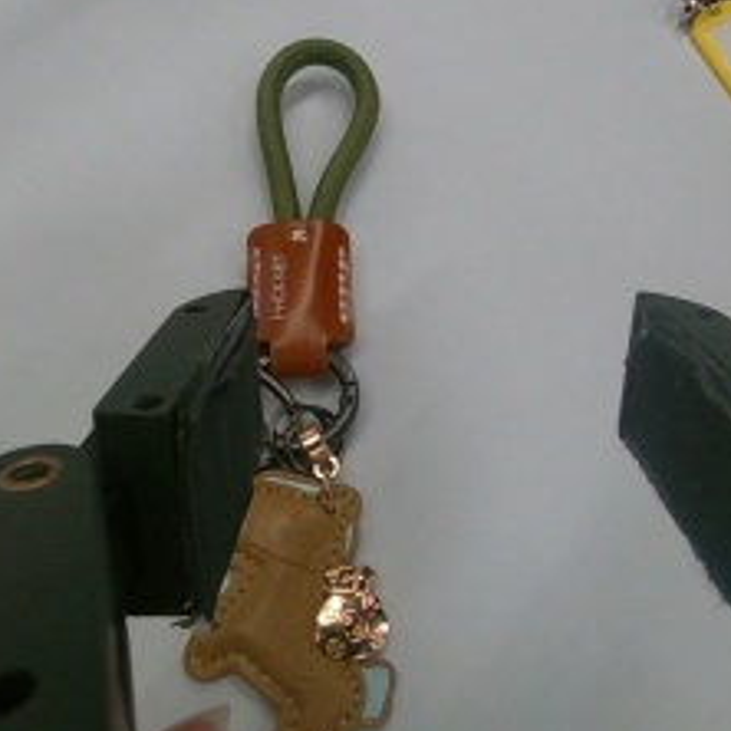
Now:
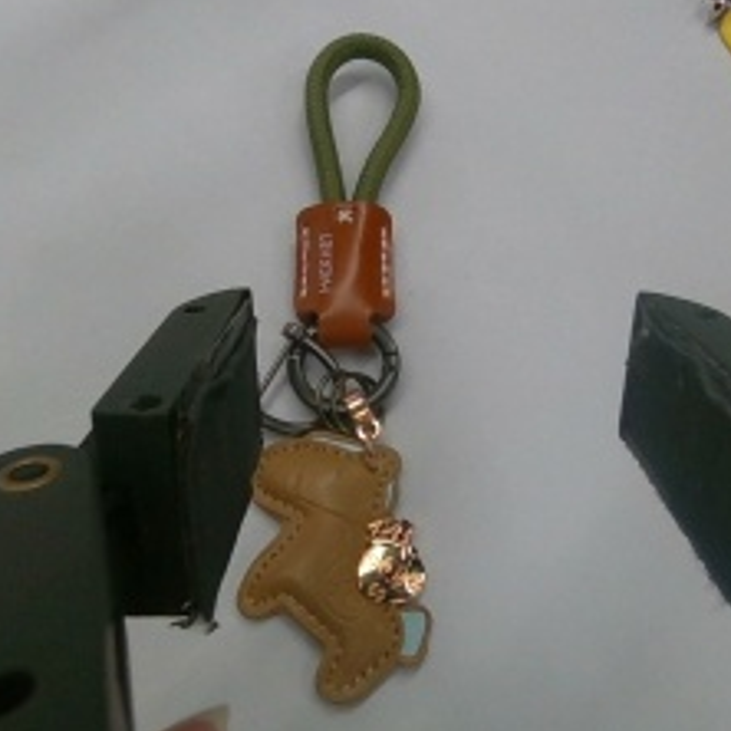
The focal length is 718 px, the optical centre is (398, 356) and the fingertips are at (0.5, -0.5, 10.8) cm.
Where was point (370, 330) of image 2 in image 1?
[327, 359]
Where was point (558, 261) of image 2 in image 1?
[529, 276]
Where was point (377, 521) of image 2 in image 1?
[335, 569]
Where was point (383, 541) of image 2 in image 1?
[342, 591]
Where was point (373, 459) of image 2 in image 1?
[331, 500]
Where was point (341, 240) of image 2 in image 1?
[295, 261]
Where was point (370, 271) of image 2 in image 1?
[327, 295]
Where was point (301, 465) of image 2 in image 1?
[253, 510]
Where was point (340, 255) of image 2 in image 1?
[294, 278]
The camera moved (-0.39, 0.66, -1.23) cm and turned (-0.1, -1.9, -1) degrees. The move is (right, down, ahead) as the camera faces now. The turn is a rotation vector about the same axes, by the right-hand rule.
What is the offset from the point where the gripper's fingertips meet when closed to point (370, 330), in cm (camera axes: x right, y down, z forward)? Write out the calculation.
Same point in image 1: (327, 359)
Lens distortion: small
With the camera's turn undone = (327, 359) rotated by (0.1, 1.9, 1) degrees = (351, 357)
Parallax in y = 357 − 330 = 27 px
Pixels from centre = 357 − 356 = 1 px
Depth = (focal length × move down − pixels from centre × move ahead) ÷ parallax = (718 × 0.66 − 1 × (-1.23)) ÷ 27 = (473.88 − (-1.23)) ÷ 27 = 475.11 ÷ 27 = 17.6 cm
Right of the camera = (x − centre x) × depth ÷ focal length = (370 − 398) × 17.6 ÷ 718 = -0.7 cm
Down from the camera = (y − centre y) × depth ÷ focal length = (330 − 356) × 17.6 ÷ 718 = -0.6 cm
Offset = (right, down, depth) − fingertips = (-0.7, -0.6, 17.6) − (0.5, -0.5, 10.8) = (-1.2, -0.1, 6.8) cm
Between the fingers? no
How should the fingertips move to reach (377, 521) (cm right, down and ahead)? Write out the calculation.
Same point in image 1: (335, 569)
Lens distortion: small
With the camera's turn undone = (335, 569) rotated by (0.1, 1.9, 1) degrees = (355, 566)
Parallax in y = 566 − 521 = 45 px
Pixels from centre = 566 − 356 = 210 px
Depth = (focal length × move down − pixels from centre × move ahead) ÷ parallax = (718 × 0.66 − 210 × (-1.23)) ÷ 45 = (473.88 − (-258.3)) ÷ 45 = 732.18 ÷ 45 = 16.3 cm
Right of the camera = (x − centre x) × depth ÷ focal length = (377 − 398) × 16.3 ÷ 718 = -0.5 cm
Down from the camera = (y − centre y) × depth ÷ focal length = (521 − 356) × 16.3 ÷ 718 = 3.7 cm
Offset = (right, down, depth) − fingertips = (-0.5, 3.7, 16.3) − (0.5, -0.5, 10.8) = (-1.0, 4.2, 5.5) cm
Between the fingers? no
